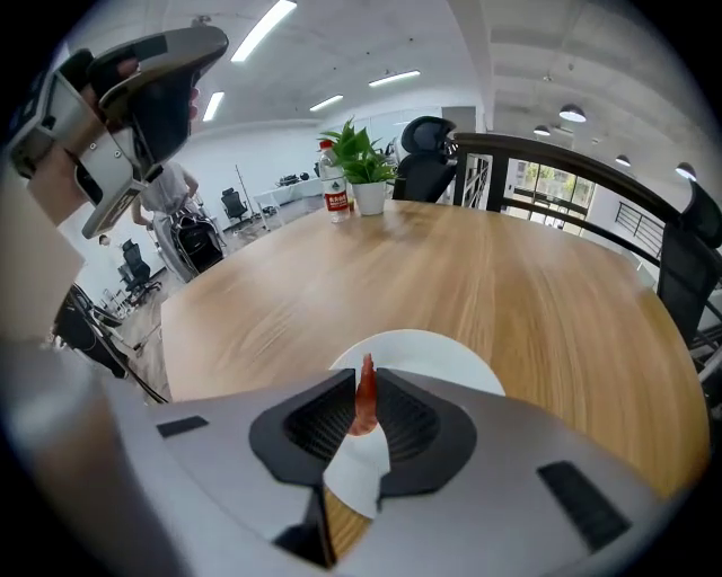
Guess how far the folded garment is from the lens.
I'd need a view that shows the folded garment, and this one doesn't.
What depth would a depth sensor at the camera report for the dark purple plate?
There isn't a dark purple plate in this view.
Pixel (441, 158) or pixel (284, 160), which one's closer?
Pixel (441, 158)
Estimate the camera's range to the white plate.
0.148 meters
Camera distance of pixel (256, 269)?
0.344 meters
